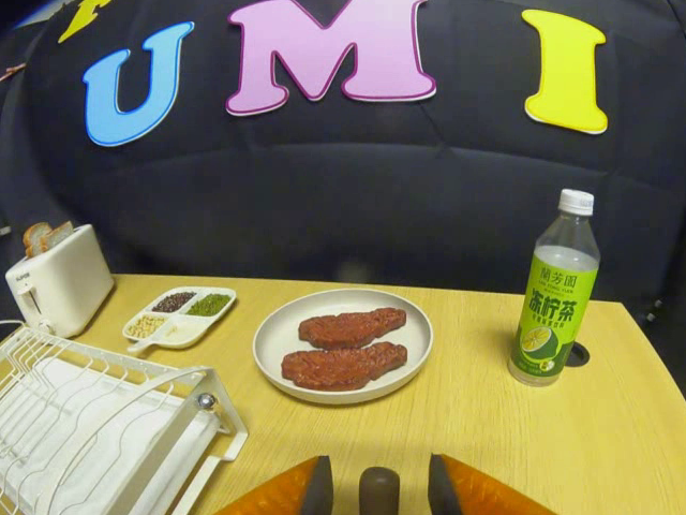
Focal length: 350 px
Question: Please identify which of the plate at [277, 338] and the bottle at [554, 294] is nearest the camera.
A. the bottle B. the plate
Answer: A

Question: Please identify which of the point at [389, 444] and the point at [504, 105] is nearest the camera.
A. the point at [389, 444] B. the point at [504, 105]
Answer: A

Question: Please identify which of the point at [623, 336] and the point at [229, 439] is nearest the camera.
A. the point at [623, 336] B. the point at [229, 439]
Answer: B

Question: Please identify which of the point at [468, 187] and the point at [193, 514] is nearest the camera.
A. the point at [468, 187] B. the point at [193, 514]
Answer: B

Question: Let me know the depth of the point at [408, 60].
A. 45.9 cm B. 82.1 cm C. 146.6 cm D. 25.7 cm
Answer: A

